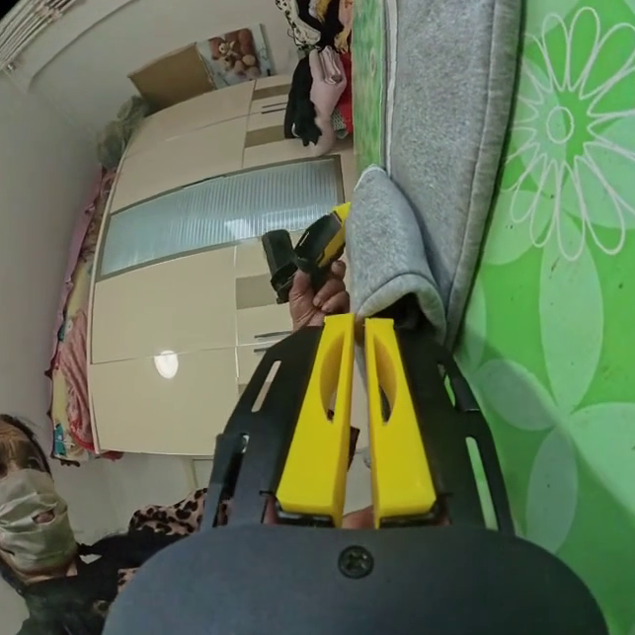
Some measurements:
I need to know: is the point at [196, 448] nearer the camera than the point at [137, 205] is? Reply YES or NO.
Answer:
YES
Pick the farther one: the point at [537, 365] or the point at [166, 312].
Answer:
point at [166, 312]
In three-dimensional space, how far apart are the point at [537, 365] and the point at [603, 290]? (in centimetres) Number only.
Answer:
5
What is the distance between the camera and the point at [139, 243]? (in centimetres) Number only.
Answer:
153
How much distance separates the camera from the point at [603, 290]? (in centimetres) Number only.
Answer:
5
